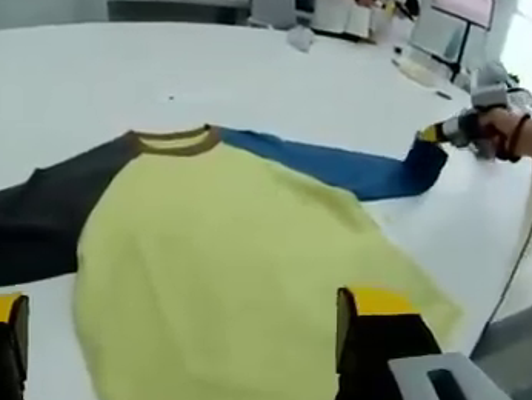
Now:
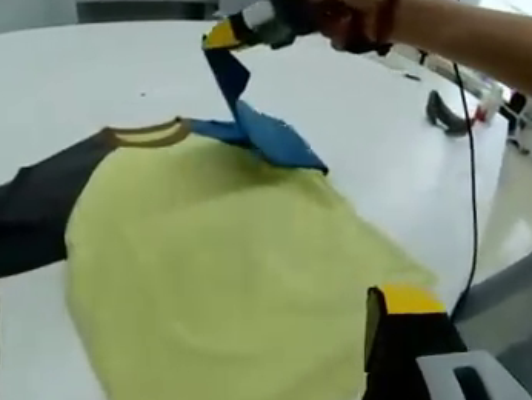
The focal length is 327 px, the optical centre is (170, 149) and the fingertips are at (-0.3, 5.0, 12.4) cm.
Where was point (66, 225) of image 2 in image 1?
[80, 234]
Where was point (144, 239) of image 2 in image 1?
[162, 254]
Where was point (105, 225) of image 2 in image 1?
[121, 236]
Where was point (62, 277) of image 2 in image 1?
[70, 290]
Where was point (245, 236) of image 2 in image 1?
[268, 257]
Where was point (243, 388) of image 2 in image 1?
out of view
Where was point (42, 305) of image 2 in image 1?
[48, 318]
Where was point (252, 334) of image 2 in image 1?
[267, 366]
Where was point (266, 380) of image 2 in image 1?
out of view
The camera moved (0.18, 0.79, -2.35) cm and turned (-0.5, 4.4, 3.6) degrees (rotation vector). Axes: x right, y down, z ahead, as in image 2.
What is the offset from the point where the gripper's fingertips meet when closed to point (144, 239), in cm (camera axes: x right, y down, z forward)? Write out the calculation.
Same point in image 1: (162, 254)
Lens distortion: too large to triangulate
Depth by eye ~ 31.8 cm
Right of the camera ~ -2.5 cm
Down from the camera ~ 9.0 cm
Offset = (right, down, depth) - fingertips = (-2.5, 9.0, 31.8) - (-0.3, 5.0, 12.4) = (-2.2, 4.0, 19.4) cm
Between the fingers? no
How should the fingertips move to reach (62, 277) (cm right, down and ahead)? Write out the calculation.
Same point in image 1: (70, 290)
Lens distortion: too large to triangulate
Depth by eye ~ 26.9 cm
Right of the camera ~ -9.8 cm
Down from the camera ~ 11.7 cm
Offset = (right, down, depth) - fingertips = (-9.8, 11.7, 26.9) - (-0.3, 5.0, 12.4) = (-9.5, 6.7, 14.5) cm
Between the fingers? no
